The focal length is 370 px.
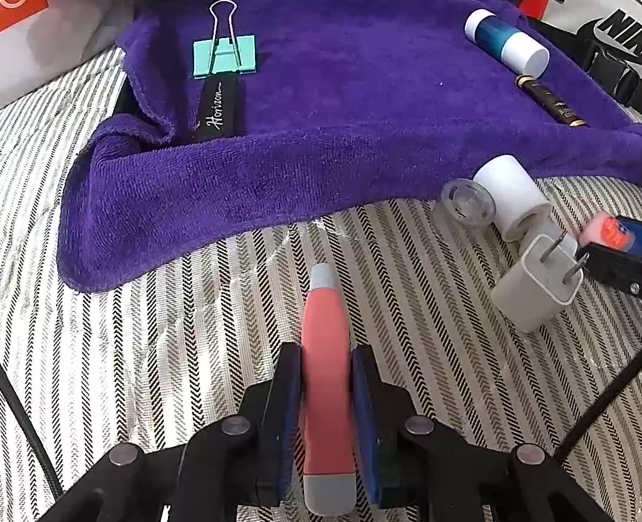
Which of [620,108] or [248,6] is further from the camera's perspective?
[248,6]

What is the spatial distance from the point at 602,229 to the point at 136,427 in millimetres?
228

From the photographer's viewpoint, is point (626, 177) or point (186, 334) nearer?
point (186, 334)

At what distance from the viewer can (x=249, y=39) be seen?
20.6 cm

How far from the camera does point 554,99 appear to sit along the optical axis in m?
0.216

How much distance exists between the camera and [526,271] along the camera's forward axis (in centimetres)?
11.9

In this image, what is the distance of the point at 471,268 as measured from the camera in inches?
5.92

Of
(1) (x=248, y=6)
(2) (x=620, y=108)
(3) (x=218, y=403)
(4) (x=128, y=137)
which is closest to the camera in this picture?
(3) (x=218, y=403)

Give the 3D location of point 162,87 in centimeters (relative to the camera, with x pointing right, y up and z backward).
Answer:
(-9.0, 9.8, -17.8)

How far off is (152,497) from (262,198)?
4.49 inches

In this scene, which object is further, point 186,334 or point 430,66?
point 430,66

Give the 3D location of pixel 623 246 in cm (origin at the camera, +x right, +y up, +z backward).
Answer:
(15.3, 0.7, -13.9)

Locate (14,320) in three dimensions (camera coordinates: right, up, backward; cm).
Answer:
(-14.3, -2.8, -12.4)

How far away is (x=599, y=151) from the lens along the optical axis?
16.7cm

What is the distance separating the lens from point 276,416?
8.4 cm

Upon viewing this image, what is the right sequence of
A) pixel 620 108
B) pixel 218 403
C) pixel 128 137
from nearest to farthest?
pixel 218 403 < pixel 128 137 < pixel 620 108

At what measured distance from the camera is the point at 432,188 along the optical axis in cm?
16.1

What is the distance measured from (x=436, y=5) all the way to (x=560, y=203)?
22.1 centimetres

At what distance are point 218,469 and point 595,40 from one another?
508 mm

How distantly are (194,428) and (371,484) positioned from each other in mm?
70

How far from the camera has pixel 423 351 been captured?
0.131 m

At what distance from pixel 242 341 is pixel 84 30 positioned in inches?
11.80

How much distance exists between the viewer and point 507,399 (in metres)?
0.120
